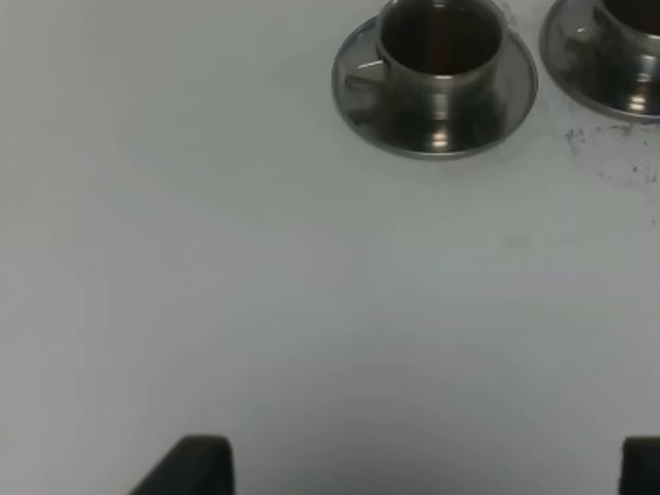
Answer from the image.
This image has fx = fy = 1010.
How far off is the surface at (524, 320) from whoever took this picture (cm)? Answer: 40 centimetres
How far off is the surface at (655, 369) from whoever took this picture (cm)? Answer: 38 centimetres
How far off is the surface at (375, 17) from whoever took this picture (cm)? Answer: 49 centimetres
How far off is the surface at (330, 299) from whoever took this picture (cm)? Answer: 42 centimetres
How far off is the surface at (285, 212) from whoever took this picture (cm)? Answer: 44 centimetres
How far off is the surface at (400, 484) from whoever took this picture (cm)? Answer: 37 centimetres
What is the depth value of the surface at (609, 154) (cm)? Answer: 44 centimetres
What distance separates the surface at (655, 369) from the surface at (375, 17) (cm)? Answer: 21 centimetres
